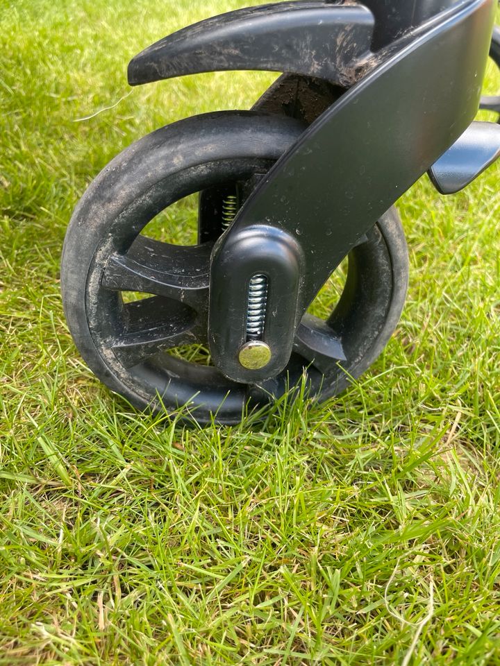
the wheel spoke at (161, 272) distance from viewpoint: 0.496 metres
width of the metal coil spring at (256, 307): 0.009 metres
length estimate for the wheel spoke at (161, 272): 0.053 metres
